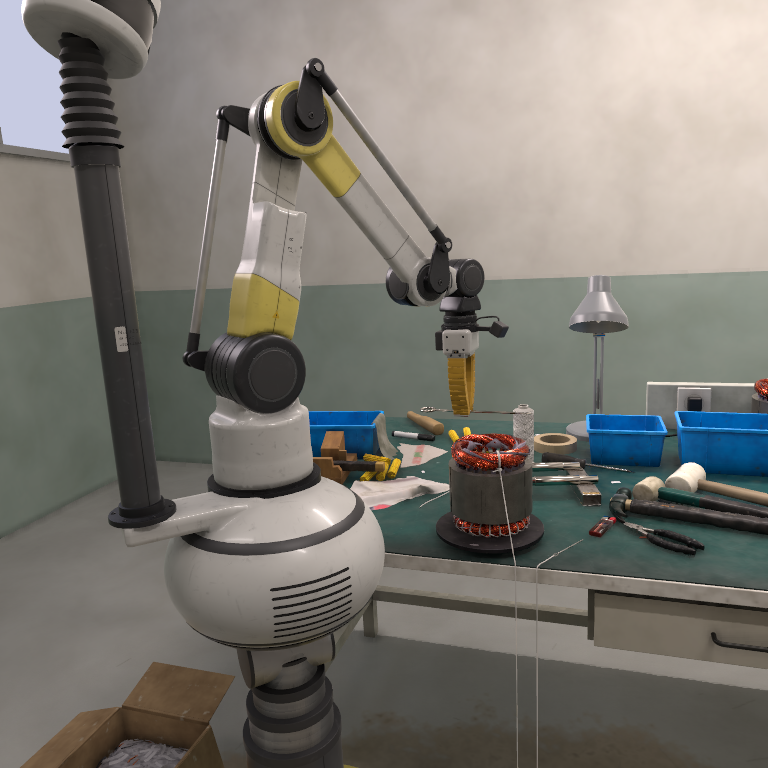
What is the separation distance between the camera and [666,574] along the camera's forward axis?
1.082m

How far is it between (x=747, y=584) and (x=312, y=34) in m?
3.347

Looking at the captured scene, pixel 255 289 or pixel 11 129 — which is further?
pixel 11 129

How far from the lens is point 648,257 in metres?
3.174

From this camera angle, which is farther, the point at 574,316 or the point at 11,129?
the point at 11,129

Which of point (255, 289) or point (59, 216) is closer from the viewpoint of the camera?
point (255, 289)

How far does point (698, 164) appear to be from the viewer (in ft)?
9.932

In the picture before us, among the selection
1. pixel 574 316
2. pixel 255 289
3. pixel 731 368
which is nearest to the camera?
pixel 255 289

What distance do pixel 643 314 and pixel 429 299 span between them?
2396 millimetres

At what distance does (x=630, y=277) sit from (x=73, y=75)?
2.891 meters

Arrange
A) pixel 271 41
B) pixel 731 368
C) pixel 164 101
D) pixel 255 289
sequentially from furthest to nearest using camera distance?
pixel 164 101 > pixel 271 41 > pixel 731 368 > pixel 255 289

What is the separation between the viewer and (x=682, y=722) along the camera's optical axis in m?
1.802

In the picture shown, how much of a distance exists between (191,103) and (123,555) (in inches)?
97.18

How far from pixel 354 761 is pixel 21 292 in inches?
109.36

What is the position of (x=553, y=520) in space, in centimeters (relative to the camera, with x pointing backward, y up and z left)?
(-130.9, -26.9, -33.4)

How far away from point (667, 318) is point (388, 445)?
79.15 inches

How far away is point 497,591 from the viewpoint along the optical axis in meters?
2.518

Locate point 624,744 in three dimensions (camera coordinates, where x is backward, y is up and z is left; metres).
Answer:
(-1.735, -0.941, -0.628)

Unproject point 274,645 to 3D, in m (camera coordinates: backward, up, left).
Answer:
(-0.917, -0.361, 0.151)

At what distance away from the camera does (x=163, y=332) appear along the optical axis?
13.506 feet

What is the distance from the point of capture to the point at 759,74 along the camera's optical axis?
288.3 centimetres

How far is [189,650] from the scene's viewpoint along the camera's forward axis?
2245 mm

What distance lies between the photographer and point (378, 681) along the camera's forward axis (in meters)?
2.036
